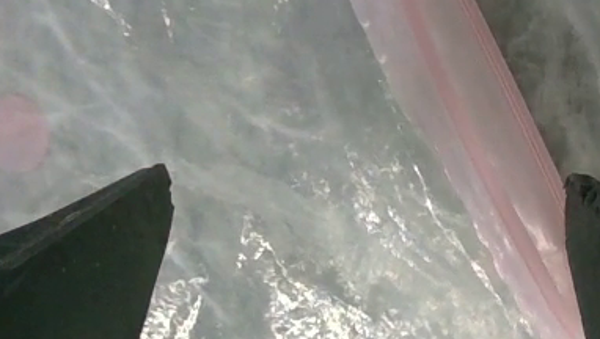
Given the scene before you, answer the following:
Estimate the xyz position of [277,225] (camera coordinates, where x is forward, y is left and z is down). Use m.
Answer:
(0.206, 0.006, 0.016)

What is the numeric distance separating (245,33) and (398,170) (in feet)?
0.19

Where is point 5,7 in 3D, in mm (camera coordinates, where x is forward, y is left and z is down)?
(231, 95, -53)

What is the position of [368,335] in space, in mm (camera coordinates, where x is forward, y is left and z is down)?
(202, -20, 48)

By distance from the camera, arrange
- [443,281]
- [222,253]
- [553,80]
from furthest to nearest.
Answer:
[222,253]
[443,281]
[553,80]

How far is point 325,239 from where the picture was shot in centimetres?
20.0

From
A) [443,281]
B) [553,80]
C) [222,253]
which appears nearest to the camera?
[553,80]

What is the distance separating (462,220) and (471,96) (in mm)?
34

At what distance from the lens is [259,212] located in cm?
20.8

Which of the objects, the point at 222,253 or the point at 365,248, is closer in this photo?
the point at 365,248

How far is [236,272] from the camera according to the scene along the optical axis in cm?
21.7

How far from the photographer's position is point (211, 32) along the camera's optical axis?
0.20 meters

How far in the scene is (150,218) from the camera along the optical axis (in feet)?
0.47

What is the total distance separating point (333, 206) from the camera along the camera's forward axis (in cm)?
19.7

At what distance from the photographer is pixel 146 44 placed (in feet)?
0.69

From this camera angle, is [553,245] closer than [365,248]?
Yes

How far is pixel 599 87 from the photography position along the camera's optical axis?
0.16 meters

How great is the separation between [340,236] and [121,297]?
0.08m

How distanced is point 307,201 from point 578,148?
0.08 metres

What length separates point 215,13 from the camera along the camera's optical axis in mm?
198

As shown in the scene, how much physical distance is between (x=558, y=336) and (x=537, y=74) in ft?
0.23

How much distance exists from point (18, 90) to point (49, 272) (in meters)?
0.15

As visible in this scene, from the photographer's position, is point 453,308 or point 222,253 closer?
point 453,308
